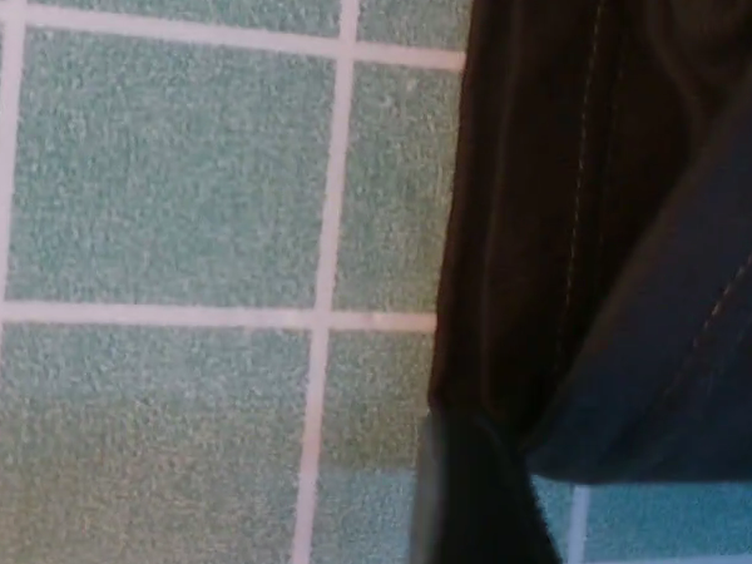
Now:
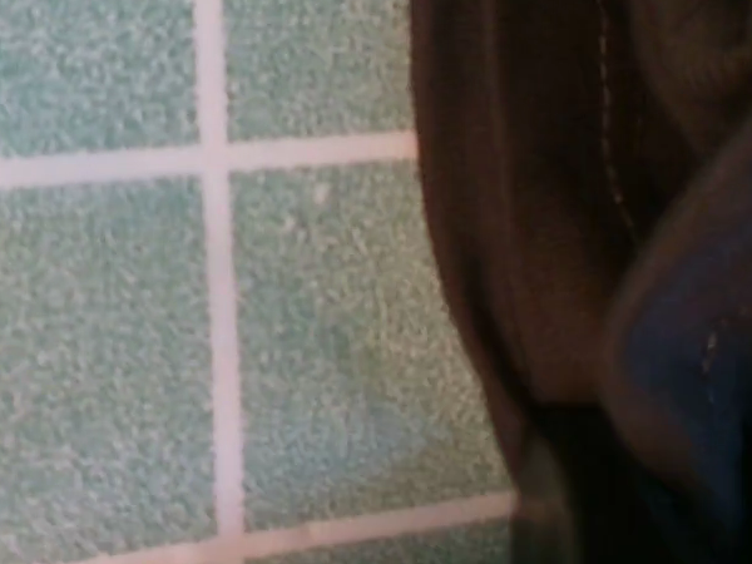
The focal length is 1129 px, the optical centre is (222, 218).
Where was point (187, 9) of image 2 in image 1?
out of view
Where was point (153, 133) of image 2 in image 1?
[310, 25]
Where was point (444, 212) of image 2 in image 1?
[488, 109]
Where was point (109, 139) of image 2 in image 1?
[282, 24]
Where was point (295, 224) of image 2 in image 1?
[391, 103]
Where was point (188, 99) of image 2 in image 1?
[335, 7]
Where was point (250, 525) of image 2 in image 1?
[335, 306]
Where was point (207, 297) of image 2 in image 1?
[329, 141]
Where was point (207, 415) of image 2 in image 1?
[318, 222]
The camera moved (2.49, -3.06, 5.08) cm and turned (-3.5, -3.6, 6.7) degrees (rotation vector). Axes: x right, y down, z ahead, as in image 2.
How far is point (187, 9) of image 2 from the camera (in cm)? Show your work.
In image 1: out of view, so can't triangulate
Depth by eye ≈ 10.5 cm
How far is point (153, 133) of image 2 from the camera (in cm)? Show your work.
In image 1: (310, 25)
Lens distortion: small
Corrected for the turn = (310, 25) rotated by (3.5, 3.6, -6.7) degrees = (356, -62)
Parallax in x = 356 - 153 = 203 px
Pixels from centre = 356 - 222 = 134 px
Depth = (focal length · move right - pixels from centre · move ahead) / parallax = (1129 · 2.49 - 134 · 5.08) / 203 = (2811.21 - 680.72) / 203 = 2130.49 / 203 = 10.5 cm
